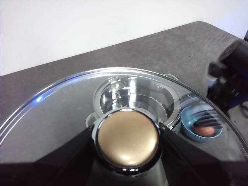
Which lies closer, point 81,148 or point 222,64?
point 81,148

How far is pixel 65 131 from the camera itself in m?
0.540

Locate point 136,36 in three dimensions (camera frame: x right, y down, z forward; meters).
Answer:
(0.053, -0.318, 0.994)

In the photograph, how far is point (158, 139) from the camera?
0.332 feet

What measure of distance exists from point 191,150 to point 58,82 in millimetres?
144

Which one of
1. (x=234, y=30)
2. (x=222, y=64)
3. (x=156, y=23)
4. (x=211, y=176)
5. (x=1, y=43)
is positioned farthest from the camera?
(x=234, y=30)

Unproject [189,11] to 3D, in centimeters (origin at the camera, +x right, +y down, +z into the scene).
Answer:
(37.2, -48.9, 105.5)

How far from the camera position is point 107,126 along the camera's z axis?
104mm

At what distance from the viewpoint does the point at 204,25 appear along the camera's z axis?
3.560 ft

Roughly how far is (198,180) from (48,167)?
0.058 m

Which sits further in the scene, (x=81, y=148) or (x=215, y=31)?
(x=215, y=31)

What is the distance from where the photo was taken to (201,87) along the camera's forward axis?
0.692 meters

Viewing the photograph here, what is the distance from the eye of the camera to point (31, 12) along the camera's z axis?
0.671m

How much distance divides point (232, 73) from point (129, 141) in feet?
1.150

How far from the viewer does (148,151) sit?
95 millimetres

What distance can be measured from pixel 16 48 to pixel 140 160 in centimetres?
81.9

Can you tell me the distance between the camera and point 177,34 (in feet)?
3.316
